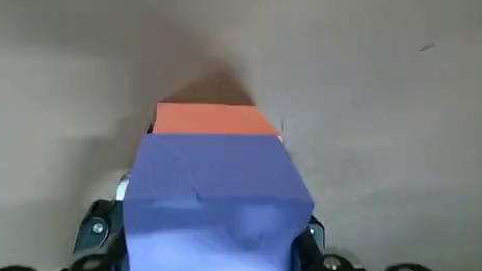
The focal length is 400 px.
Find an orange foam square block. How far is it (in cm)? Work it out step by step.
Pixel: (175, 117)
Edge pixels: (156, 118), (266, 120)
Size in pixels = √((266 - 156)² + (120 - 118)²) = 110 px
Physical size ≈ 5.6 cm
Depth = focal length × physical size / size in pixels = 400 × 5.6 / 110 = 20.4 cm
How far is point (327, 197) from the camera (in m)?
0.266
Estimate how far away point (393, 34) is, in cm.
25.1
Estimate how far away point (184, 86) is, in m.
0.238
